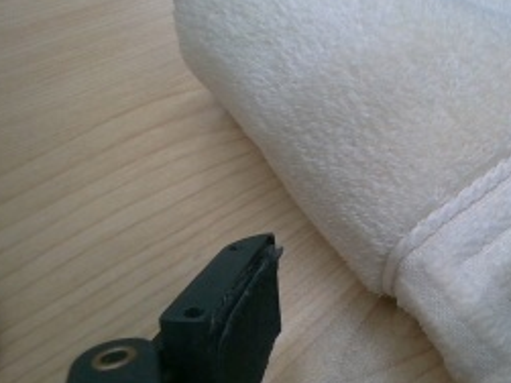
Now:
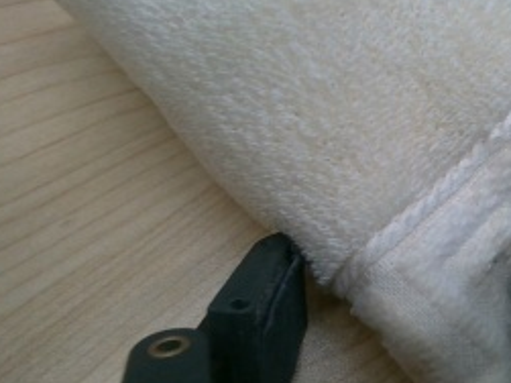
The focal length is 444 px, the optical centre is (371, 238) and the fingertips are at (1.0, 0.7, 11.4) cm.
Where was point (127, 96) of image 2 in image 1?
[242, 159]
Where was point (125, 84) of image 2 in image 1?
[238, 150]
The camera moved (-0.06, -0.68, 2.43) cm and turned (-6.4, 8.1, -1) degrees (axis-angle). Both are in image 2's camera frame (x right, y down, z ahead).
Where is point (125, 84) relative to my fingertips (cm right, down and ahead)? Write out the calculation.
Same point in image 1: (238, 150)
Lens distortion: small
Corrected for the turn = (238, 150) rotated by (6.4, -8.1, 1) degrees = (163, 87)
Disparity in x = 163 - 125 = 38 px
Pixels from centre = 163 - 371 = -208 px
Depth = (focal length * move right - pixels from centre * move ahead) / disparity = (444 * (-0.06) - (-208) * 2.43) / 38 = (-26.64 - (-505.44)) / 38 = 478.8 / 38 = 12.6 cm
Right of the camera = (x - centre x) * depth / focal length = (125 - 371) * 12.6 / 444 = -7.0 cm
Down from the camera = (y - centre y) * depth / focal length = (84 - 238) * 12.6 / 444 = -4.4 cm
Offset = (right, down, depth) - fingertips = (-7.0, -4.4, 12.6) - (1.0, 0.7, 11.4) = (-8.0, -5.1, 1.2) cm
Is that point where the fingertips would close? no
